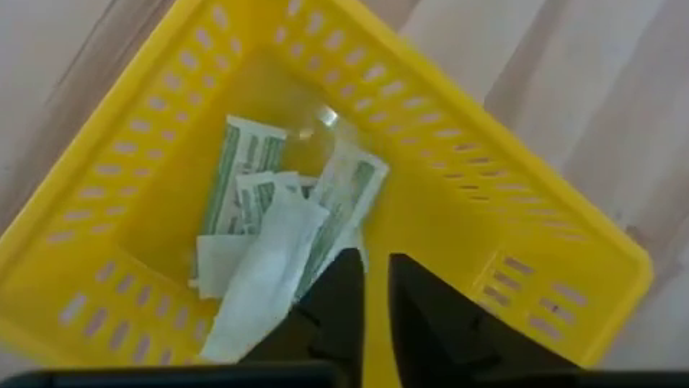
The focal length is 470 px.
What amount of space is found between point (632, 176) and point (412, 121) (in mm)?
121

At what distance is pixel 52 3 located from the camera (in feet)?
0.476

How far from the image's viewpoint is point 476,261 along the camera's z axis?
0.609 ft

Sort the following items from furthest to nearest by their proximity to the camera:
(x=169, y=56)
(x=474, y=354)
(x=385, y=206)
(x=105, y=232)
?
1. (x=385, y=206)
2. (x=105, y=232)
3. (x=169, y=56)
4. (x=474, y=354)

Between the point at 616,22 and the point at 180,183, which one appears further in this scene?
the point at 616,22

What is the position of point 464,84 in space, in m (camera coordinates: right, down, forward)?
(0.046, -0.042, 0.181)

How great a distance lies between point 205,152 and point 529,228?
11.6 cm

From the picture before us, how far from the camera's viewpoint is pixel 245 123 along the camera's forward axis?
0.157 metres

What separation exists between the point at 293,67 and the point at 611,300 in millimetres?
125

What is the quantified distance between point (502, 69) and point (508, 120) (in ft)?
0.065

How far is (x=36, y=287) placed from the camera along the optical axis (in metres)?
0.113

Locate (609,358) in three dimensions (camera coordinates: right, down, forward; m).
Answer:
(0.120, 0.075, 0.213)

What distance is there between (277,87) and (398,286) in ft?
0.318

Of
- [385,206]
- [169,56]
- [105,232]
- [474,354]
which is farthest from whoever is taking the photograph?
[385,206]

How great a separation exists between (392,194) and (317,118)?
0.130ft

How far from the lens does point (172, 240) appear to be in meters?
0.159

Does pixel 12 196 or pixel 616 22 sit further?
pixel 616 22

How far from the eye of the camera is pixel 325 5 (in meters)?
0.112

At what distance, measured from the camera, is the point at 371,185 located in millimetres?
170

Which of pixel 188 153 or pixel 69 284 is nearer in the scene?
pixel 69 284

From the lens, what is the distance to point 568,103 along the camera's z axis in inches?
7.58

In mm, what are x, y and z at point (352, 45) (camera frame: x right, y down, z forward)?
(2, -39, 122)

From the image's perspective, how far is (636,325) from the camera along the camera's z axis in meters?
0.215
